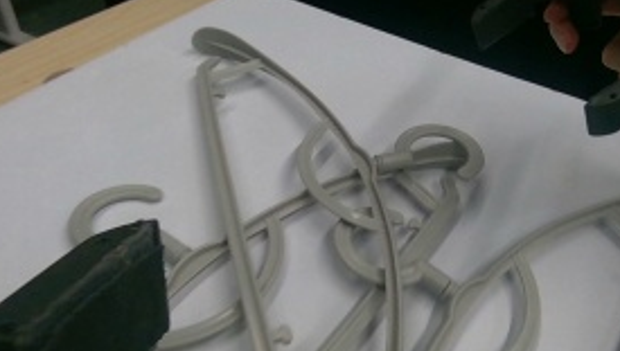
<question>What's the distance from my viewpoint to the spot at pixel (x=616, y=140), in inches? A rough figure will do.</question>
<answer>17 in</answer>
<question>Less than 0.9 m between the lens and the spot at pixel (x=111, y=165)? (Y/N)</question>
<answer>Y</answer>
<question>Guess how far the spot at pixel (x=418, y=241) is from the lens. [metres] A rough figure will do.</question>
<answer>0.32 m</answer>
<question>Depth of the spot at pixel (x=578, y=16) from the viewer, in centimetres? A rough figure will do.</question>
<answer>27 cm</answer>
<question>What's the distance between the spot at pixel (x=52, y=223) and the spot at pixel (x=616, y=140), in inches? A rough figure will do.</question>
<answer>18 in</answer>
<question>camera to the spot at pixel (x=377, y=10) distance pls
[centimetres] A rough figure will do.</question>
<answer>67 cm</answer>
